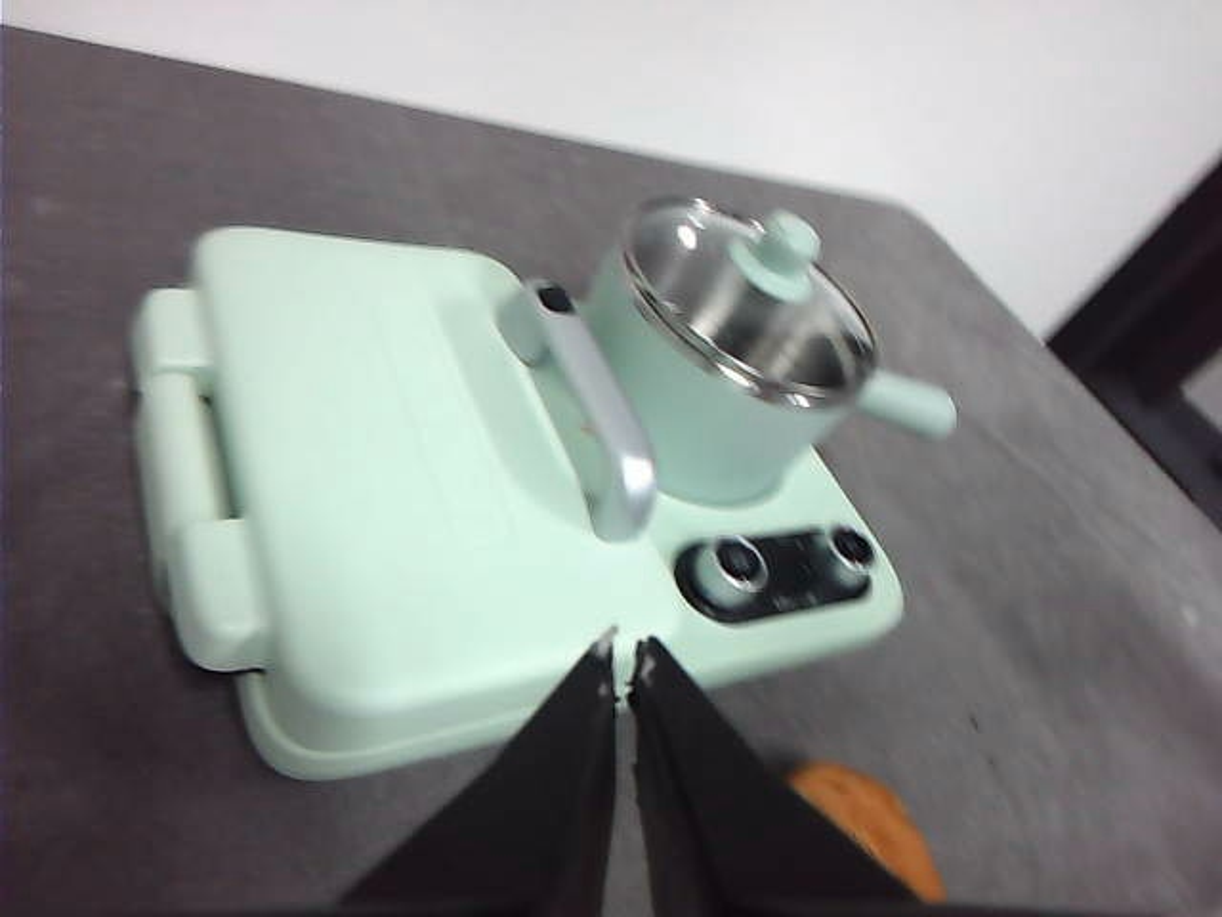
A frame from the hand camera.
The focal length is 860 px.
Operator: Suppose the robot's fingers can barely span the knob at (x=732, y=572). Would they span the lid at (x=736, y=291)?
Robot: No.
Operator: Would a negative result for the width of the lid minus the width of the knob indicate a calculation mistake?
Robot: Yes.
